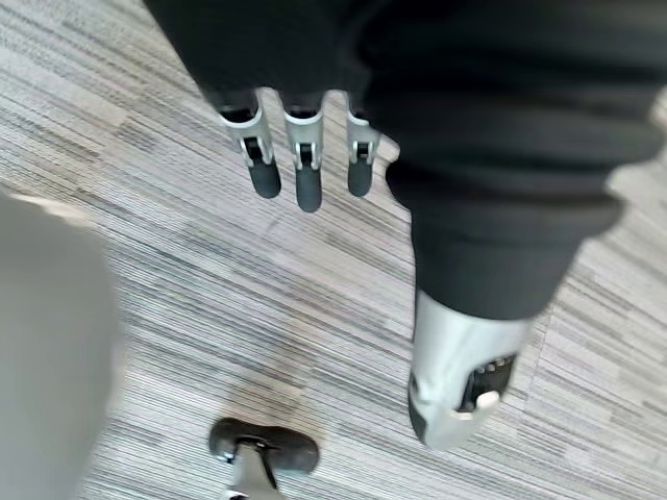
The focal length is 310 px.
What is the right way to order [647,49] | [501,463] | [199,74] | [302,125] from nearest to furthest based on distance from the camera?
[647,49]
[199,74]
[302,125]
[501,463]

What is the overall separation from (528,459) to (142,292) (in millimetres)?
800

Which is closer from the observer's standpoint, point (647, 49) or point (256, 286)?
point (647, 49)

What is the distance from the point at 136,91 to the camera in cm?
49.7

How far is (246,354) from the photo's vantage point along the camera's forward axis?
52.7 centimetres

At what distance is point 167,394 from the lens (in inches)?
19.45

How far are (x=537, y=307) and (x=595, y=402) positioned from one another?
86.8 cm

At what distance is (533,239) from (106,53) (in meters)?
0.664

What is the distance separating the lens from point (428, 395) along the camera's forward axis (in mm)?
118

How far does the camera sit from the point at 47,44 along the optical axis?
46.3 centimetres

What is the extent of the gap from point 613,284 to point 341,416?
0.724 m

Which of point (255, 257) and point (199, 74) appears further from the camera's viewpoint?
point (255, 257)

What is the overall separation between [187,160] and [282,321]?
30.7cm

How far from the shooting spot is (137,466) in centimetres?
47.4

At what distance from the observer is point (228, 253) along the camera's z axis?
20.69 inches

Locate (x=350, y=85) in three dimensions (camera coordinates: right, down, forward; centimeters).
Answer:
(0.2, -3.5, 6.4)

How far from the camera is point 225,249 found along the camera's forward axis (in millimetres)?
525

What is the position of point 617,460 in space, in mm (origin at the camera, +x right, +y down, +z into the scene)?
(636, 466, 726)

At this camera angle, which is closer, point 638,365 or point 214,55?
point 214,55

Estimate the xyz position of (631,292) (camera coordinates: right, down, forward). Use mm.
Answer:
(717, 81, 788)

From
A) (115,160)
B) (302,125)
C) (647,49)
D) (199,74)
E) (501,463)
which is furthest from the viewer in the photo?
(501,463)

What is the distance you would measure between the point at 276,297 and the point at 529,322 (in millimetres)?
480

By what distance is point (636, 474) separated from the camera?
74.2 cm
